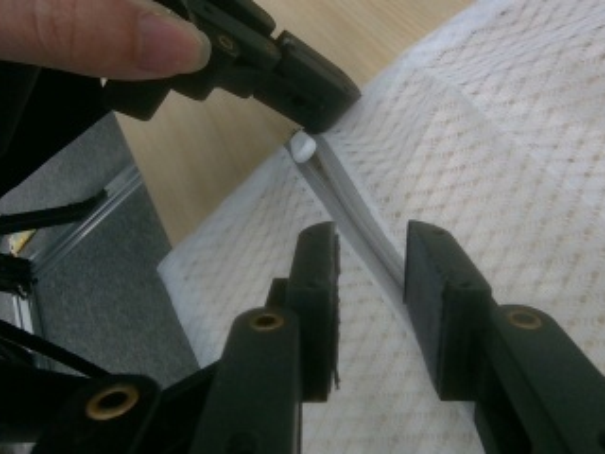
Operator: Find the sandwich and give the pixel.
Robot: The camera can't see the sandwich from here.
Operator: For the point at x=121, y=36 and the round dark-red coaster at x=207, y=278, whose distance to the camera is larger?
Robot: I'd need a view that shows the round dark-red coaster, and this one doesn't.
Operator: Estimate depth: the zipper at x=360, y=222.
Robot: Approximately 16.2 cm.
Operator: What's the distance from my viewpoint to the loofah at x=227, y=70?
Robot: I can't find the loofah in this picture.
